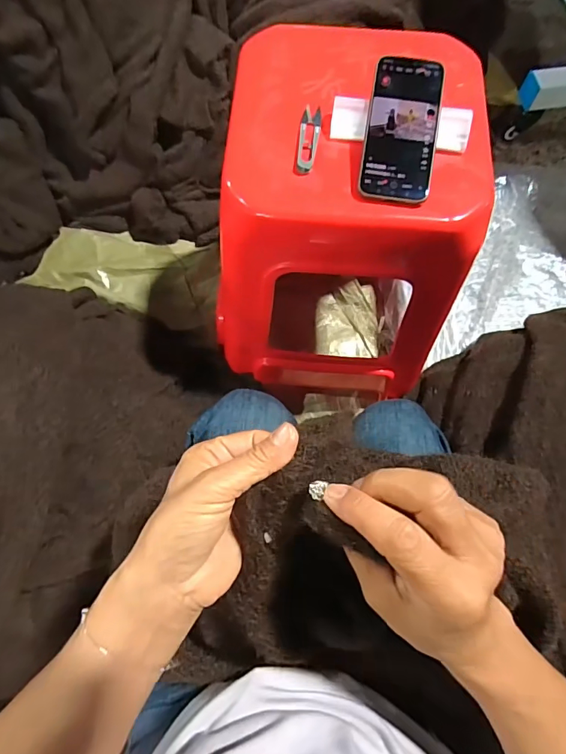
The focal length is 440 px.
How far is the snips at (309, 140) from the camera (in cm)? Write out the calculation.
Edges: (309, 107), (297, 173)
True size across the view ≈ 7.7 cm
Apparent size = sqrt((309 - 297)^2 + (173 - 107)^2) = 67 px
Distance = focal length * true size / apparent size = 440 * 7.7 / 67 = 50.6 cm
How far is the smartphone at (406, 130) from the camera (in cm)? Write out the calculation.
Edges: (411, 58), (391, 202)
True size across the view ≈ 15.7 cm
Apparent size = sqrt((411 - 391)^2 + (202 - 58)^2) = 145 px
Distance = focal length * true size / apparent size = 440 * 15.7 / 145 = 47.6 cm
